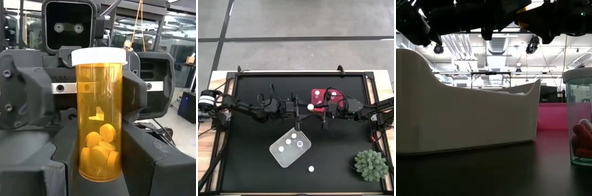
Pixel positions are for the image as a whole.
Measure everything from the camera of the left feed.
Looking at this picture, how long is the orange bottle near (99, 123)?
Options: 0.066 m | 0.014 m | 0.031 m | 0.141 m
0.066 m
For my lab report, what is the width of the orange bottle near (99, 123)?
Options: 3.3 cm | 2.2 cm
2.2 cm
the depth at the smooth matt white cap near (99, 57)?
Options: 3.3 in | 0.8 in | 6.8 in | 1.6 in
3.3 in
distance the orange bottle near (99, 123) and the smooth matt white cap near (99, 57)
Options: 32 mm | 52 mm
32 mm
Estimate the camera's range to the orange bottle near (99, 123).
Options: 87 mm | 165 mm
87 mm
